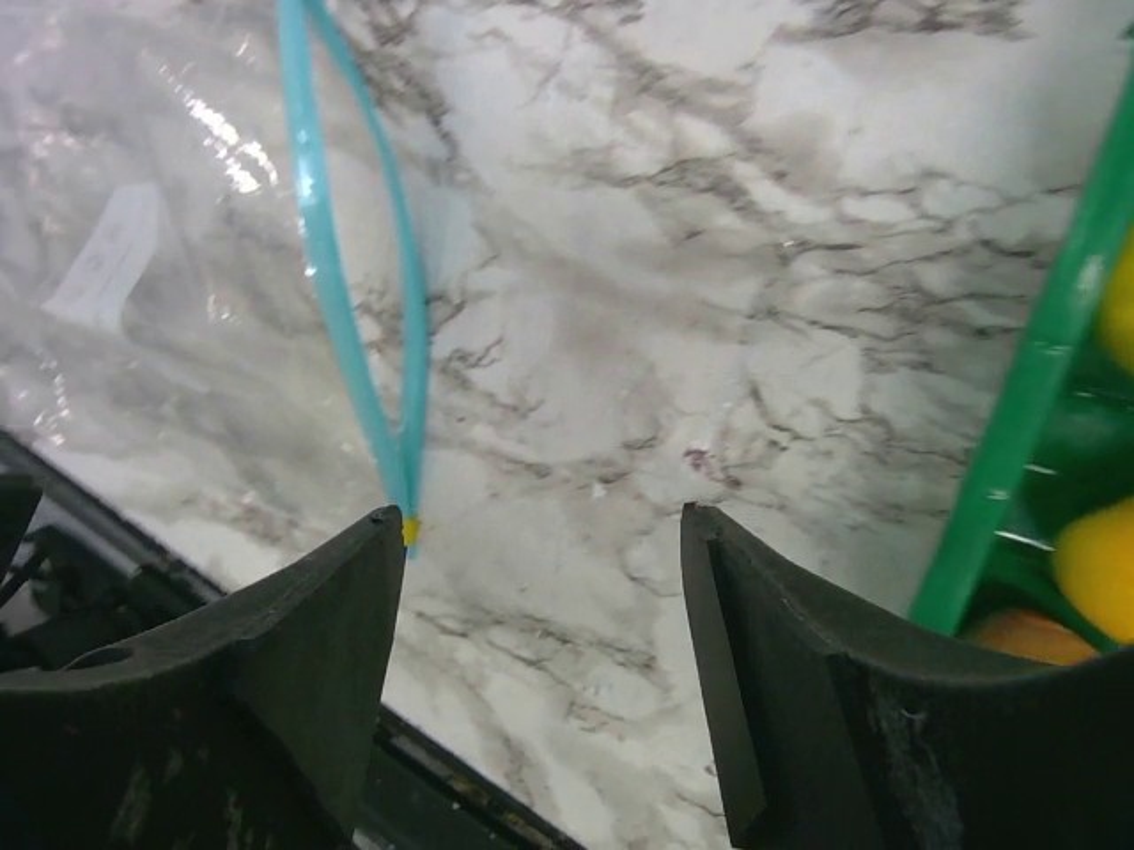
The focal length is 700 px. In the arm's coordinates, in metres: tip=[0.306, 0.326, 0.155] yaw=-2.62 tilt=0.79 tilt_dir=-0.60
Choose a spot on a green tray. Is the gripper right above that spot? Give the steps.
Green tray: at (1053, 452)
Spot straight below the gripper: (700, 421)
Offset right in the picture ~ 0.117 m
Offset up in the picture ~ -0.004 m
Picture right, in the arm's axes = (cos(yaw), sin(yaw)) = (cos(-2.62), sin(-2.62)) = (-0.867, -0.498)
Picture up, in the arm's axes = (-sin(yaw), cos(yaw)) = (0.498, -0.867)
Move = offset right * picture right + offset up * picture up = 0.117 * (-0.867, -0.498) + (-0.004) * (0.498, -0.867) = (-0.103, -0.055) m
Target = tip + move = (0.306, 0.326) + (-0.103, -0.055) = (0.203, 0.271) m
Distance to move = sqrt((-0.103)**2 + (-0.055)**2) = 0.117 m
Lined up (within 0.02 m)? 0.117 >= 0.02, so no
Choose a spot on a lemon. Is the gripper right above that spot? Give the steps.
Lemon: at (1095, 544)
Spot straight below the gripper: (700, 421)
Offset right in the picture ~ 0.122 m
Offset up in the picture ~ -0.021 m
Picture right, in the arm's axes = (cos(yaw), sin(yaw)) = (cos(-2.62), sin(-2.62)) = (-0.867, -0.498)
Picture up, in the arm's axes = (-sin(yaw), cos(yaw)) = (0.498, -0.867)
Move = offset right * picture right + offset up * picture up = 0.122 * (-0.867, -0.498) + (-0.021) * (0.498, -0.867) = (-0.116, -0.043) m
Target = tip + move = (0.306, 0.326) + (-0.116, -0.043) = (0.190, 0.283) m
Distance to move = sqrt((-0.116)**2 + (-0.043)**2) = 0.124 m
Lined up (within 0.02 m)? 0.124 >= 0.02, so no
